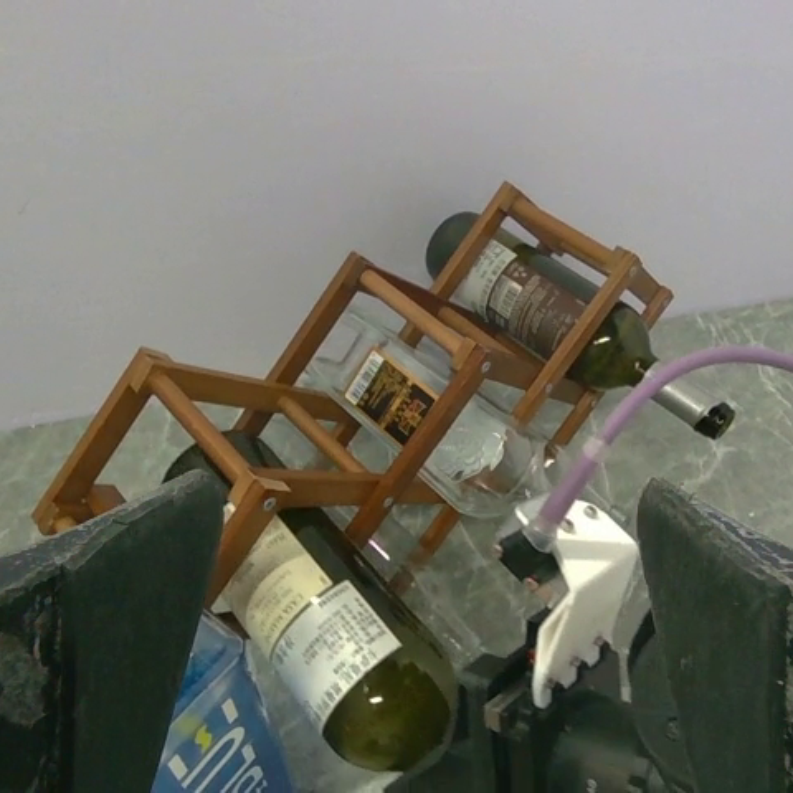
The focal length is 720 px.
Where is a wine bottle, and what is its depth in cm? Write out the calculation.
Location: (354, 653)
Endpoints: (290, 689), (395, 598)
Span in pixels = sqrt((395 - 290)**2 + (689 - 598)**2) = 139 px
Real span ~ 6.7 cm
Depth = focal length * real span / span in pixels = 720 * 6.7 / 139 = 34.7 cm
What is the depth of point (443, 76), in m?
0.57
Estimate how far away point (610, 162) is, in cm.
67.5
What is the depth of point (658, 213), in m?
0.74
